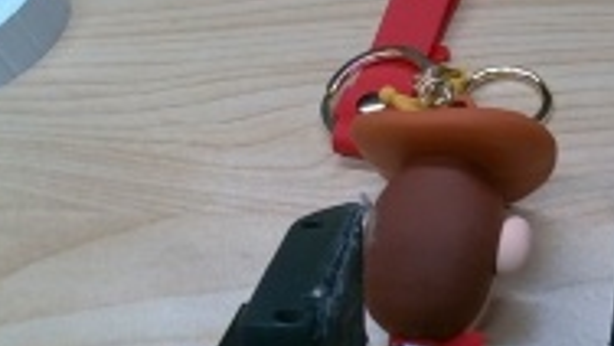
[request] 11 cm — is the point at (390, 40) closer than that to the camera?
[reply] Nope.
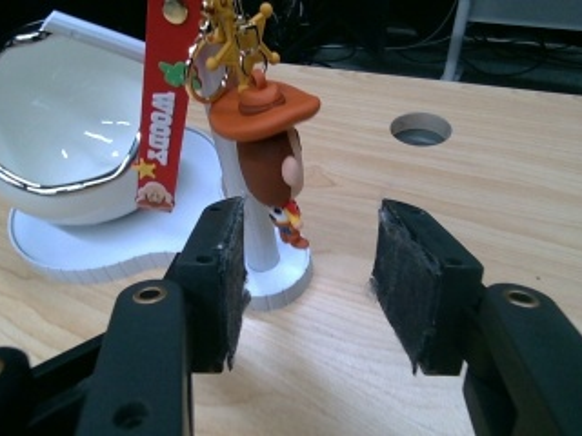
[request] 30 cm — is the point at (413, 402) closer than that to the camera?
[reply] Yep.
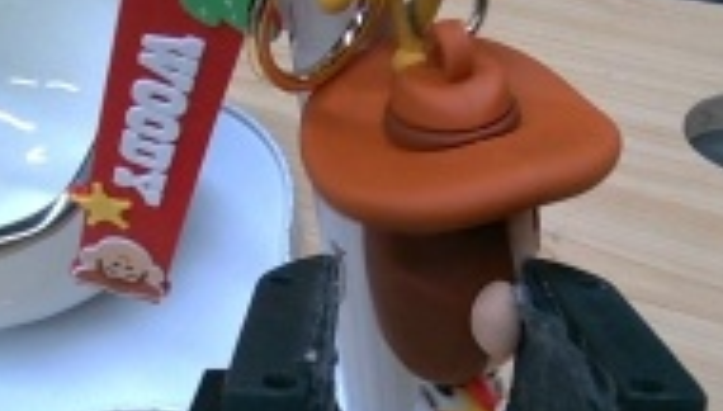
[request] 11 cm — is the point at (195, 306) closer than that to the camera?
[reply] Nope.
